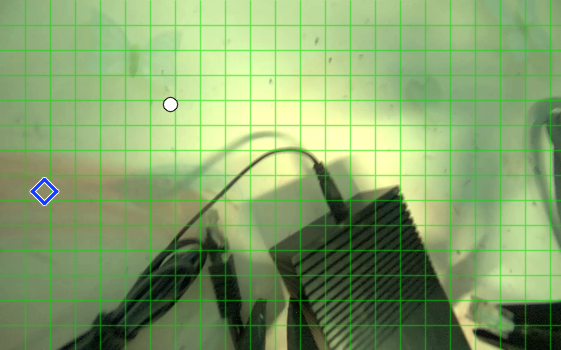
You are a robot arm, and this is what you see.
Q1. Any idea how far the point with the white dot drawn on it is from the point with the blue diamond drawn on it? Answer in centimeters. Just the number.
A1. 6.3

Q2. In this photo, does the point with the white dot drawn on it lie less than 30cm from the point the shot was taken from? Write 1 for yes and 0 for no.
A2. 1

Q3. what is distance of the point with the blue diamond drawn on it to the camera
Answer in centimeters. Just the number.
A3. 8.1

